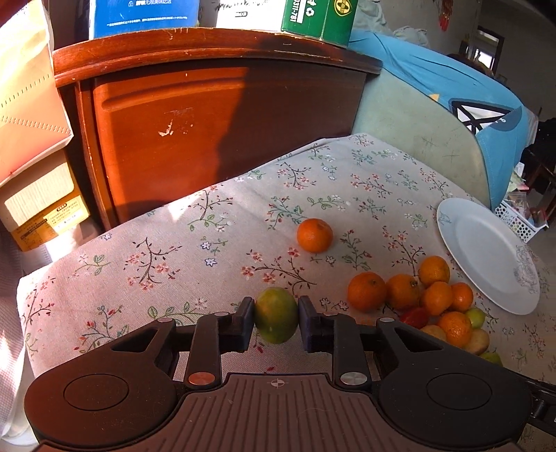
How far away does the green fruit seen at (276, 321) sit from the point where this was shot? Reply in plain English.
Somewhere near 12.8 centimetres.
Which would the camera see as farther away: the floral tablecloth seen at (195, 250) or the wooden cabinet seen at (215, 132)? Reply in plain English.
That would be the wooden cabinet.
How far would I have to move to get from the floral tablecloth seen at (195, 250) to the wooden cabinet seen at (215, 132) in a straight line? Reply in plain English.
The distance is about 12.9 centimetres.
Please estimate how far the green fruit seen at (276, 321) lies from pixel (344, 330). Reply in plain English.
Roughly 4.7 centimetres in a straight line.
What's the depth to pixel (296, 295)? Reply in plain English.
19.6 centimetres from the camera.
